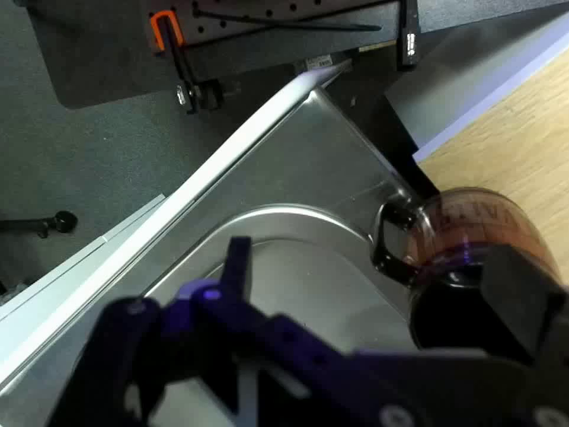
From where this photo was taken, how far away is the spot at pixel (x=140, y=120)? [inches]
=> roughly 48.4 inches
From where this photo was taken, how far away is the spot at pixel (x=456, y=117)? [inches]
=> roughly 14.0 inches
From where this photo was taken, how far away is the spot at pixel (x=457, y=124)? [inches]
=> roughly 12.4 inches
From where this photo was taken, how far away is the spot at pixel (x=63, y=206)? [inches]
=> roughly 53.7 inches
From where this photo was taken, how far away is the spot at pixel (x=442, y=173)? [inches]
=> roughly 12.6 inches
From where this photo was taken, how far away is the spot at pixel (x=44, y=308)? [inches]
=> roughly 24.7 inches
